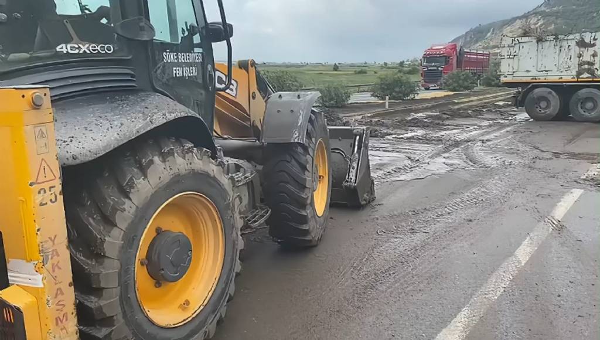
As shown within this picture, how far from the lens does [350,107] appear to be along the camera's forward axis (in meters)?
21.6

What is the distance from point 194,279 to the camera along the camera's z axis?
3414 mm

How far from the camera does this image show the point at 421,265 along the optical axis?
4.96 m

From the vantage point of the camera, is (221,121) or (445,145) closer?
(221,121)

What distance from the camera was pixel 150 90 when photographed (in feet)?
11.7

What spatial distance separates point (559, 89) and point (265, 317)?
16.9m

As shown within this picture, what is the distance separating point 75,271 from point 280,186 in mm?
2634

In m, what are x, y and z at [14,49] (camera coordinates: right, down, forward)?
(-1.60, -0.68, 2.87)

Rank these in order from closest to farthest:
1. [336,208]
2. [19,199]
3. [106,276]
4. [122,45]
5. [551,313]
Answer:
[19,199] < [106,276] < [122,45] < [551,313] < [336,208]

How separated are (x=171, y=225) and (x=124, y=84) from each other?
97 cm

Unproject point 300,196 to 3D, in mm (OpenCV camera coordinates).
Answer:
(9, 258, 4930)

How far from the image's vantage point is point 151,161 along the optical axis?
284cm

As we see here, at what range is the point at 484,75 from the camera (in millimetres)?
41125

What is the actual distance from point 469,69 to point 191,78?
137ft

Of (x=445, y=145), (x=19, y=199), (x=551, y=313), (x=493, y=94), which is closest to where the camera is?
(x=19, y=199)

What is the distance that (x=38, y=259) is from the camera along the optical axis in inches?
86.7

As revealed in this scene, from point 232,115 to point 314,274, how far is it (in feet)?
5.91

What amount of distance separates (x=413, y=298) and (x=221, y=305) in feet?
5.60

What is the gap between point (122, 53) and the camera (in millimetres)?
3344

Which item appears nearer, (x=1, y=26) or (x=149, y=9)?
(x=1, y=26)

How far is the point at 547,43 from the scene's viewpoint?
675 inches

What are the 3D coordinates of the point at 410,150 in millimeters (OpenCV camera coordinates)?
(2536, -451, 11703)

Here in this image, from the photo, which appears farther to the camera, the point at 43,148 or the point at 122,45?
the point at 122,45
